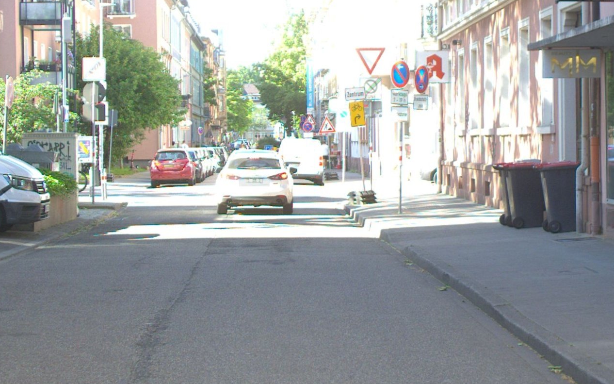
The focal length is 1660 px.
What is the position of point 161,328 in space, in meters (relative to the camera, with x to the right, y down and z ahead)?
(-1.25, 1.17, 14.29)

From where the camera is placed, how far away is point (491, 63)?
38746 mm

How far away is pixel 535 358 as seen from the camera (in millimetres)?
12311

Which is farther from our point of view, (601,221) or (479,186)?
(479,186)

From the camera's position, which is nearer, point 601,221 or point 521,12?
point 601,221

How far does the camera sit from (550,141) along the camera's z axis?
97.0ft

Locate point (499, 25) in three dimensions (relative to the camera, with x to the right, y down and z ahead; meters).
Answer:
(4.21, -3.62, 36.38)

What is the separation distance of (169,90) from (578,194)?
53.7m

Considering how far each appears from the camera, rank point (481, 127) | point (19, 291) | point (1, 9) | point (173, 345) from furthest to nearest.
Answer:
point (1, 9) > point (481, 127) > point (19, 291) > point (173, 345)

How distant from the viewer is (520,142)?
1313 inches

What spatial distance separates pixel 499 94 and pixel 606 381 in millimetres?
26315

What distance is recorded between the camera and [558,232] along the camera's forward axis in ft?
83.5

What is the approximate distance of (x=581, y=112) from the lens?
88.2 ft

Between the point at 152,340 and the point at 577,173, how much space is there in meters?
12.8

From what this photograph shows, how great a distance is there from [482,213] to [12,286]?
16.4 meters

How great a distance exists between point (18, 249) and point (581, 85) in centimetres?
945

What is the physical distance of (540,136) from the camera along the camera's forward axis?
30.3 meters

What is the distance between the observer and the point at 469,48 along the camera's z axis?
4217 centimetres

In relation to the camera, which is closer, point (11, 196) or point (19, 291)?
point (19, 291)

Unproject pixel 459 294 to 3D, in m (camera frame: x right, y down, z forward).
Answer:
(1.60, 1.07, 17.50)

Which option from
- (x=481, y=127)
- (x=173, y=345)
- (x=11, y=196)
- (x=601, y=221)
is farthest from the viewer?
(x=481, y=127)

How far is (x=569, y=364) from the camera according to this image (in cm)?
1154

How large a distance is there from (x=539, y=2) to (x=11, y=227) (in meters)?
10.6
